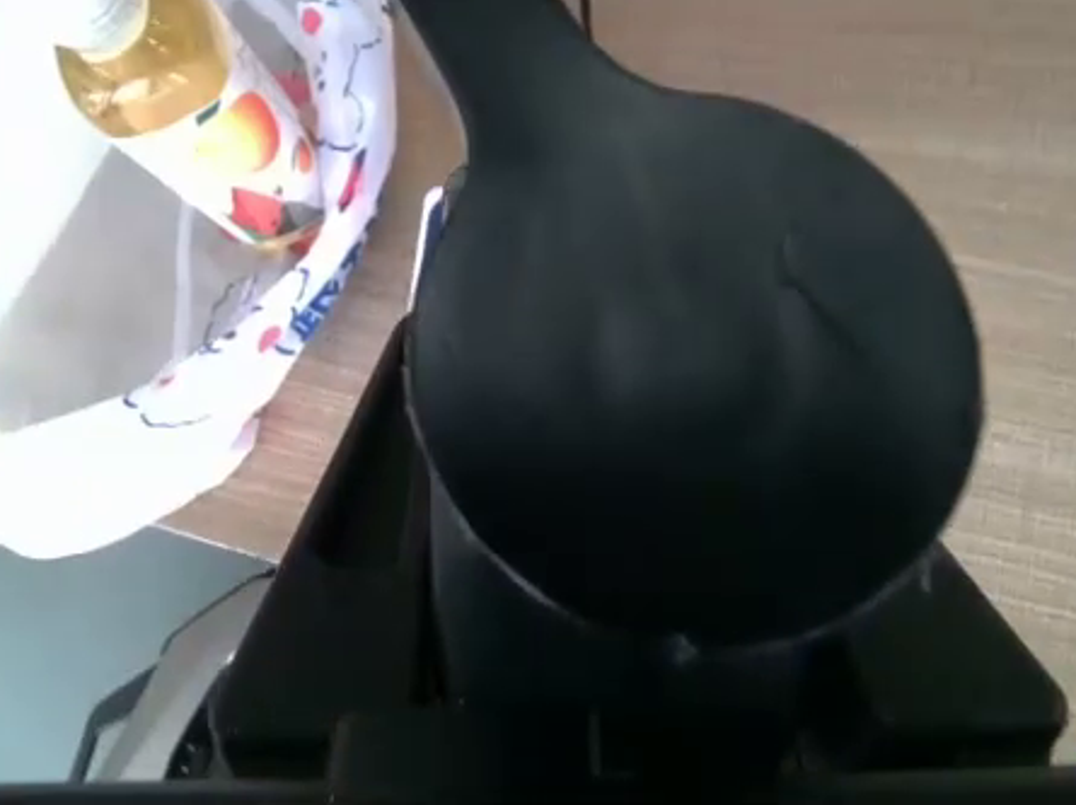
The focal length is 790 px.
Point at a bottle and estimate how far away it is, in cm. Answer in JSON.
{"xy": [172, 88], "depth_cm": 29.5}
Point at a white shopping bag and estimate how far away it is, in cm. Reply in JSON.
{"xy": [85, 334], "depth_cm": 42.4}
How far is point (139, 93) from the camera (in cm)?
29.3
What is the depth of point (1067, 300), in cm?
33.1
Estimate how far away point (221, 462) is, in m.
0.382
